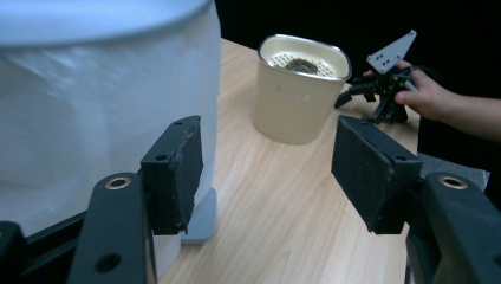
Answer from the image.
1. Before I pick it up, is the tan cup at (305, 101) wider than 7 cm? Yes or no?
Yes
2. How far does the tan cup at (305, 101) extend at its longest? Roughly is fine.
~19 cm
